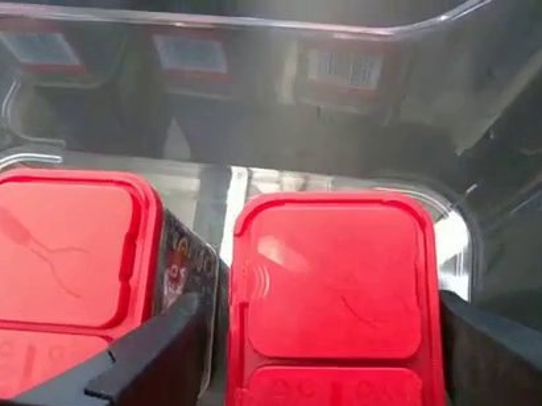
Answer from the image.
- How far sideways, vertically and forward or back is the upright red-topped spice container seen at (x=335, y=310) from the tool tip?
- Right: 3mm / up: 8mm / back: 12mm
